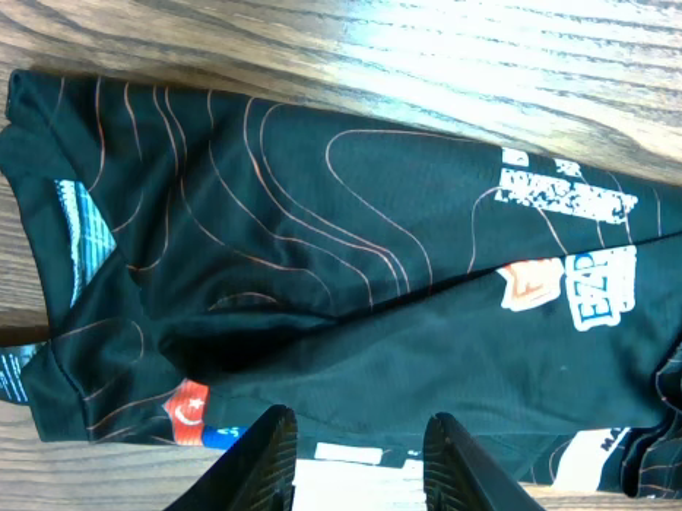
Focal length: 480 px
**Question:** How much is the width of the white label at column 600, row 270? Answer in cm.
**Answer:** 2.6 centimetres

